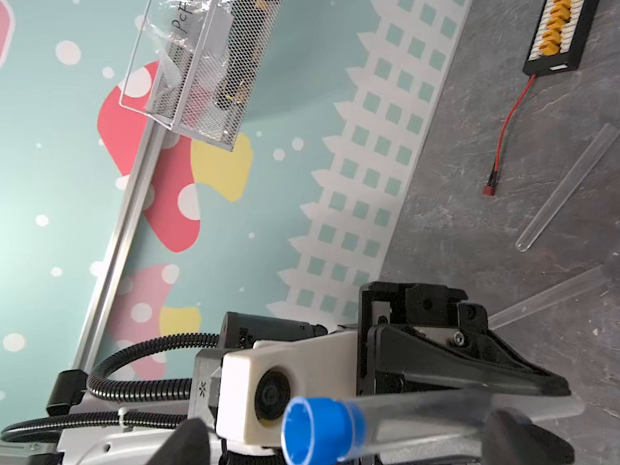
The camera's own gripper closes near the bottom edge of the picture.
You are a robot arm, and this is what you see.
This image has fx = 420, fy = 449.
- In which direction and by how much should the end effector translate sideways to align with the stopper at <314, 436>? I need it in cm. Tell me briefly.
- Just about 0.8 centimeters left.
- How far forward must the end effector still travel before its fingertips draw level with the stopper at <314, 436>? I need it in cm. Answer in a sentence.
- That'd be 1.0 centimeters.
